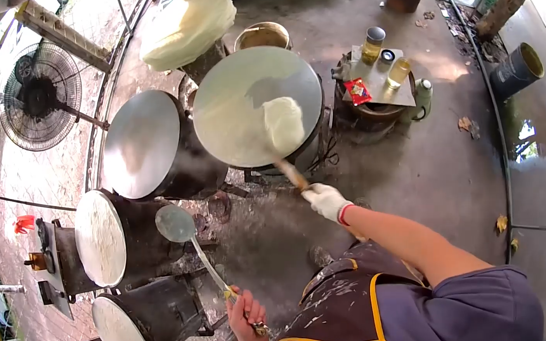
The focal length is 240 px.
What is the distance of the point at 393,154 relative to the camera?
4.473 feet

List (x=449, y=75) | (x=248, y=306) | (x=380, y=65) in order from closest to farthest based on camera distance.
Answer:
(x=248, y=306), (x=380, y=65), (x=449, y=75)

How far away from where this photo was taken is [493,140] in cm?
122.2

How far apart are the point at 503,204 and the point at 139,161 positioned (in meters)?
2.310

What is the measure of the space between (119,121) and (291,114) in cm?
64.1

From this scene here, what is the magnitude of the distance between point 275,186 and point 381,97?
2.693 ft

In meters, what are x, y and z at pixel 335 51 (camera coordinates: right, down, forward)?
(0.448, -0.871, 1.547)

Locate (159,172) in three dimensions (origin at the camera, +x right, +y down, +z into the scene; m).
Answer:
(-0.360, 0.012, 0.696)

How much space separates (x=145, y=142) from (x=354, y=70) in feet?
2.920

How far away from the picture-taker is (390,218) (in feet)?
1.302

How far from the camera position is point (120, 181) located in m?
0.733

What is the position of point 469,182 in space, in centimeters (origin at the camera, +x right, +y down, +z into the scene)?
(138.0, 11.2, 126.6)

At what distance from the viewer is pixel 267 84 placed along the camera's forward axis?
0.669 meters

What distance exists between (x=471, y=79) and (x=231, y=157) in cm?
192.3

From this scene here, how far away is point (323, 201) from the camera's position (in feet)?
1.778

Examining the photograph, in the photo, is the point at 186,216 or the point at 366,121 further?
the point at 366,121

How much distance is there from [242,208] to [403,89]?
44.75 inches

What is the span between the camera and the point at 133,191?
71.1cm

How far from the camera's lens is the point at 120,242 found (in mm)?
705

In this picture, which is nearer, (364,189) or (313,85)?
(313,85)

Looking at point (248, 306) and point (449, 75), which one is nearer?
point (248, 306)

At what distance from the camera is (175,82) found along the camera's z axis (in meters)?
1.766

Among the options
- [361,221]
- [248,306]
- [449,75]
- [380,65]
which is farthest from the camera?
[449,75]
